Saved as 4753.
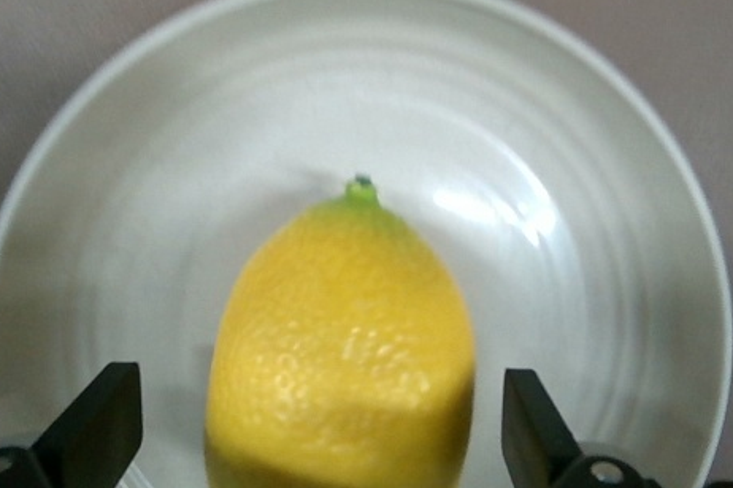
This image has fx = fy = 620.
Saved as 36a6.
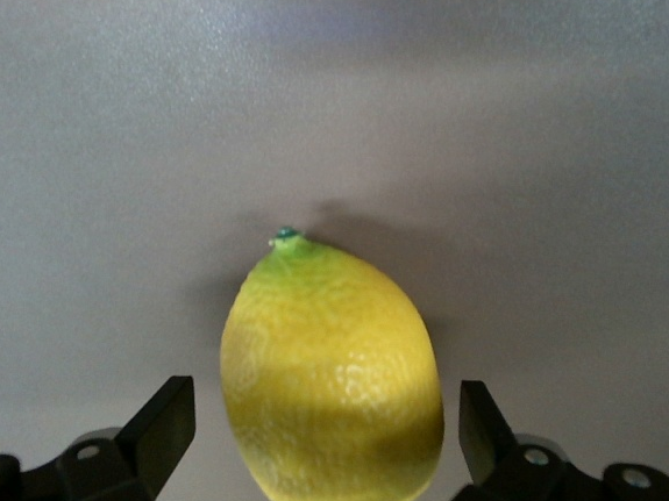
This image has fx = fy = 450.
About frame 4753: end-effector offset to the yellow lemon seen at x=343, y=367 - 0.007m to the right / 0.024m up / 0.037m back
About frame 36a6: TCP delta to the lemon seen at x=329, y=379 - 0.004m to the right / 0.032m up / 0.054m back
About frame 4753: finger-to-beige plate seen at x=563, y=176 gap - 0.089m
